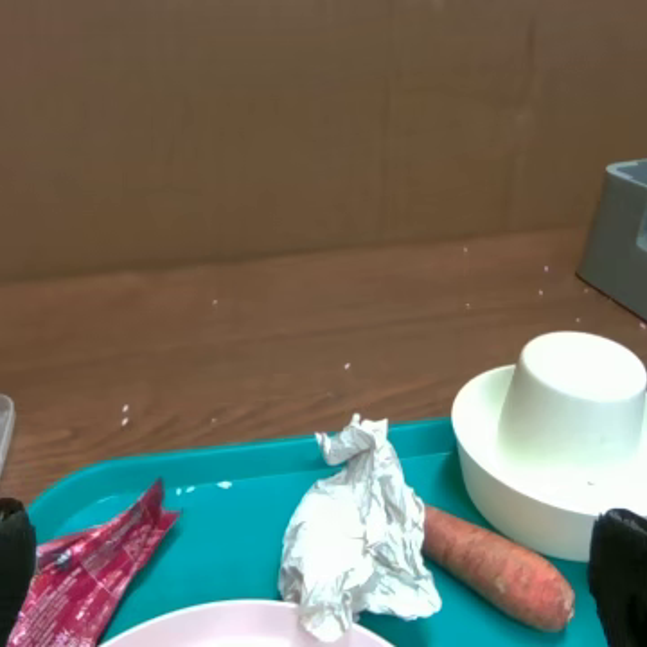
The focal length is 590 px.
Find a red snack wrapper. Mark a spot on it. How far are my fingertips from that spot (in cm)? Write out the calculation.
Where the fingertips would meet: pixel (308, 531), depth ~ 9.5 cm
Red snack wrapper: pixel (90, 563), depth ~ 26.5 cm
Ahead = object depth - fingertip depth = 26.5 - 9.5 = 17.0 cm
Right of the fingertips ~ -10.1 cm
Down from the fingertips ~ 7.5 cm
Total distance = sqrt(ahead**2 + right**2 + down**2) = sqrt(17.0**2 + (-10.1)**2 + 7.5**2) = 21.1 cm
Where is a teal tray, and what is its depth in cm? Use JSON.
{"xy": [214, 563], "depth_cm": 28.8}
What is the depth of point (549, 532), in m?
0.26
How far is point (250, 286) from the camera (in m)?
0.56
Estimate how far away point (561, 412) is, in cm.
26.3
